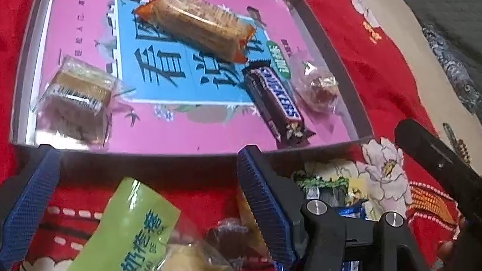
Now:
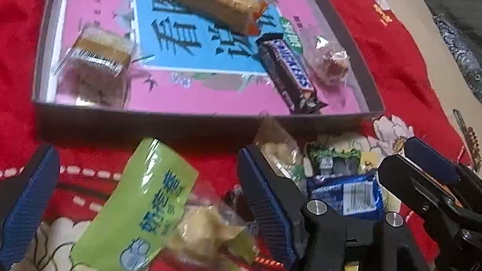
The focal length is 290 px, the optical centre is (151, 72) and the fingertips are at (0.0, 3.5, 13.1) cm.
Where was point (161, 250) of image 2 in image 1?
out of view
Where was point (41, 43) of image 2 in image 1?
[19, 78]
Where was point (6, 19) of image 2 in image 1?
out of view
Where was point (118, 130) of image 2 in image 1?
[98, 170]
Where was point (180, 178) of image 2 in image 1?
[161, 217]
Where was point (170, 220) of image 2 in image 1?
[152, 259]
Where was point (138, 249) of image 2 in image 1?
out of view
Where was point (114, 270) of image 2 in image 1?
out of view
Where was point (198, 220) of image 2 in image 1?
[181, 259]
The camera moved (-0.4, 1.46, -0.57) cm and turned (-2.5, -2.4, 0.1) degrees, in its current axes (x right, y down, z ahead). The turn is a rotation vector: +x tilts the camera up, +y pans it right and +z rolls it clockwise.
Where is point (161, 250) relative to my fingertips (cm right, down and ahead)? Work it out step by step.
Match in image 1: out of view, so can't triangulate
Depth by eye: about 13.1 cm
Right of the camera: about 0.5 cm
Down from the camera: about 9.3 cm
From the fingertips = (right, down, depth) - fingertips = (0.5, 9.3, 13.1) - (0.0, 3.5, 13.1) = (0.5, 5.8, 0.0) cm
If I closed now, would that point be between the fingertips? no
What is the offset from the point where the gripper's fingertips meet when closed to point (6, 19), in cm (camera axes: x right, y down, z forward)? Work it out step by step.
Match in image 1: out of view, so can't triangulate
Depth by eye: about 19.8 cm
Right of the camera: about -11.1 cm
Down from the camera: about -4.0 cm
From the fingertips = (right, down, depth) - fingertips = (-11.1, -4.0, 19.8) - (0.0, 3.5, 13.1) = (-11.1, -7.5, 6.7) cm
If I closed now, would that point be between the fingertips? no
